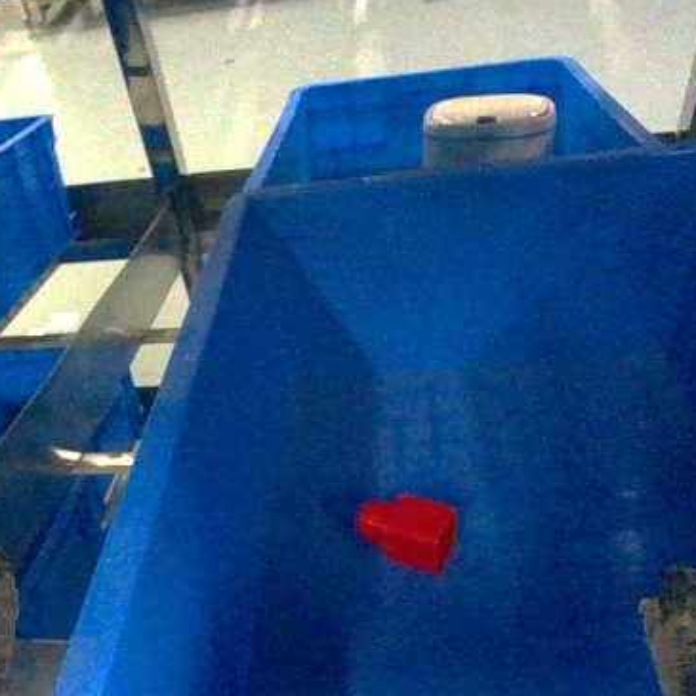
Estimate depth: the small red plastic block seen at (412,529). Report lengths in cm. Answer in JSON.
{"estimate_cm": 46}
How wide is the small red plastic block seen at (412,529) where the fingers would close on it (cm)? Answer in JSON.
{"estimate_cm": 4}
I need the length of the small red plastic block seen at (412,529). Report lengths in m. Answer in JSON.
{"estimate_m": 0.06}
